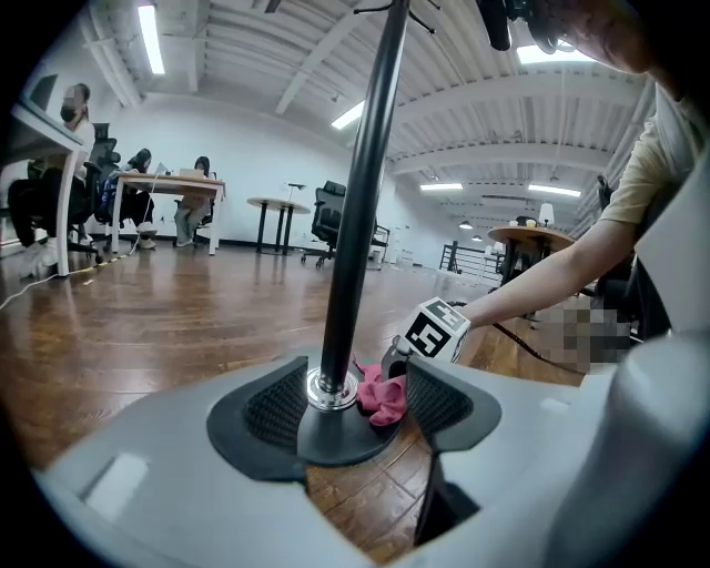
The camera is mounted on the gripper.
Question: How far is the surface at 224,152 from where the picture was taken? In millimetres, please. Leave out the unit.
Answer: 1891

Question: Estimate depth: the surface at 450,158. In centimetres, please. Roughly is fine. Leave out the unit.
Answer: 287

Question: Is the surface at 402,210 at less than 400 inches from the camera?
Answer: Yep.

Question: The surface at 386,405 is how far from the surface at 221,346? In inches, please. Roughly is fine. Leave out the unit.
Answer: 16

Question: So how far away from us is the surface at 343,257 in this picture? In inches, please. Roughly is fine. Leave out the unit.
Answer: 9

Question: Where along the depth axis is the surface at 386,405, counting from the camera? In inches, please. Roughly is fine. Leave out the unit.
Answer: 9

